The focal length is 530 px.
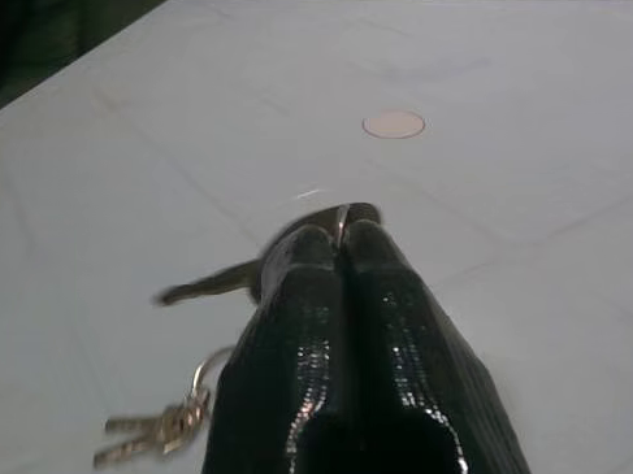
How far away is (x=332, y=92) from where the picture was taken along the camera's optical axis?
0.486 meters

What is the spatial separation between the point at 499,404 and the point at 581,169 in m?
0.341

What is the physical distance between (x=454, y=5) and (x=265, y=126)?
484 mm

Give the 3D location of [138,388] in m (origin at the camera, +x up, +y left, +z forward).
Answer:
(-0.070, 0.082, 0.243)

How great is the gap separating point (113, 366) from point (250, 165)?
18.7 cm

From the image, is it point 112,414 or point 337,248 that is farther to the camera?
point 112,414

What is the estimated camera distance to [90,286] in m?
0.298

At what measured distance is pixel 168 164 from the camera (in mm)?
400

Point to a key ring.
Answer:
[339, 220]

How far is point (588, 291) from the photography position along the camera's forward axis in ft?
0.899

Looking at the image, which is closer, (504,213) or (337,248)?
(337,248)

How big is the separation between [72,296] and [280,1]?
0.699 m

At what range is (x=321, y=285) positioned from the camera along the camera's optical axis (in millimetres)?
71

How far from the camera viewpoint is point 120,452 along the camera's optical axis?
22.0cm

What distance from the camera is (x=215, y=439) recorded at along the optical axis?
6.1 centimetres

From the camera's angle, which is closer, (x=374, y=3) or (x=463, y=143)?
(x=463, y=143)

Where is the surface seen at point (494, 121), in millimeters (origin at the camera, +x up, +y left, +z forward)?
(93, -142, 424)

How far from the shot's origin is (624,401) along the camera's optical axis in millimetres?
223
